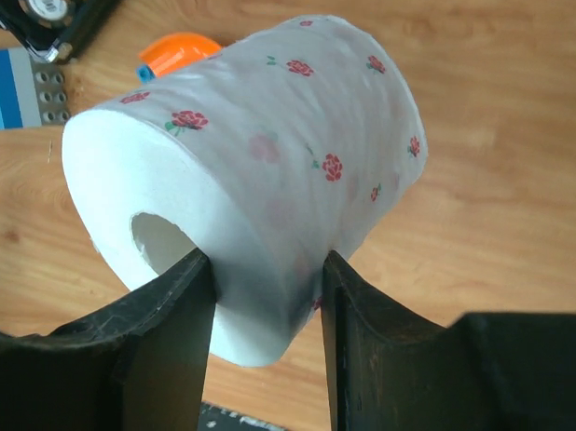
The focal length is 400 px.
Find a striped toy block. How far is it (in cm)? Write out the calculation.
Location: (15, 98)
Opposite edges: (7, 49), (16, 127)
Apparent size = √((16 - 7)² + (127 - 49)²) = 79 px
True size ≈ 6.2 cm
Distance = focal length · true size / apparent size = 400 · 6.2 / 79 = 31.4 cm
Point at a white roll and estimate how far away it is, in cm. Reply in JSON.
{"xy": [251, 160], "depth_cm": 11.3}
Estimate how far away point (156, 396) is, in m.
0.083
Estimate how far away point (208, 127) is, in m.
0.112
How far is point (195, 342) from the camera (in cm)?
11.7
